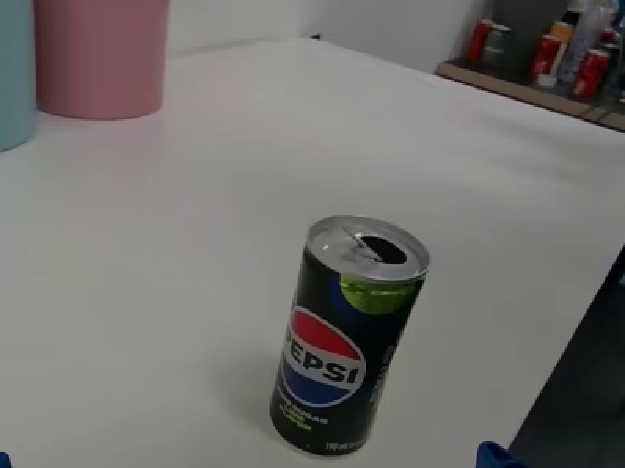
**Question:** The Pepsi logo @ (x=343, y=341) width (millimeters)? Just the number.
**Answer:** 38

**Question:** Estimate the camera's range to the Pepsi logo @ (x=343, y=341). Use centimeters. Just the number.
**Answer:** 25.4

